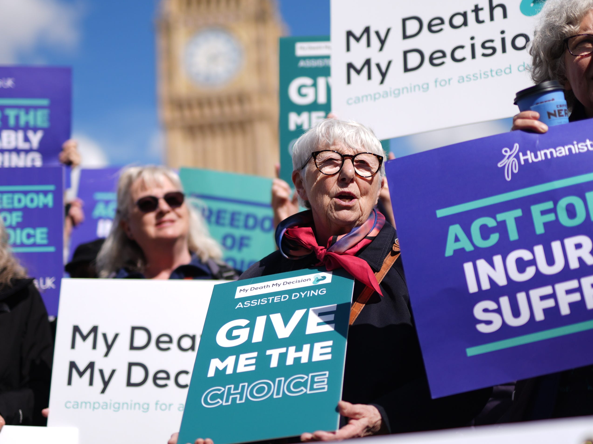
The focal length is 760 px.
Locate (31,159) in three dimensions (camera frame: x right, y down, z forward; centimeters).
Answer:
(-148, -35, 421)

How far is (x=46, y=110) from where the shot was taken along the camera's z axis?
4220 mm

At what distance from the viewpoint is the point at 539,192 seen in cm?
170

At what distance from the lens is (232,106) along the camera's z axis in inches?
1638

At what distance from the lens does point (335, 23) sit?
143 inches

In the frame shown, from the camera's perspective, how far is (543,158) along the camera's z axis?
1.71 m

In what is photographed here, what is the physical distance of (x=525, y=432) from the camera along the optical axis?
1083 millimetres

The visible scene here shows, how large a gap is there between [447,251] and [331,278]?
0.35m

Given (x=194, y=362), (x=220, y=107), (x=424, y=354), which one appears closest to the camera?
(x=424, y=354)

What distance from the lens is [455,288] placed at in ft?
5.65

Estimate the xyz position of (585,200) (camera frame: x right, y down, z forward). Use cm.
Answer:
(64, -5, 167)

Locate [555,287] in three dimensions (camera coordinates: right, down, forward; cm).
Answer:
(56, 14, 164)

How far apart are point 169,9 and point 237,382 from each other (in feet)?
139

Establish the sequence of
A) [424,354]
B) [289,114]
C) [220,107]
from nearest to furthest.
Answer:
[424,354], [289,114], [220,107]

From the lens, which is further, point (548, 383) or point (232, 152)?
point (232, 152)

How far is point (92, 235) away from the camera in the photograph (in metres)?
5.09

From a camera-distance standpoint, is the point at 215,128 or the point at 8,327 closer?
the point at 8,327

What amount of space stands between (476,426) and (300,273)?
0.62m

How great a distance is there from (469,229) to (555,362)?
13.5 inches

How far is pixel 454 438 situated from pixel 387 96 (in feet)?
8.32

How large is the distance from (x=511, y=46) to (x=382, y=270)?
169 centimetres

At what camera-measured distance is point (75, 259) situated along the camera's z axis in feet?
13.3

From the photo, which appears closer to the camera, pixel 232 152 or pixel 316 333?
pixel 316 333
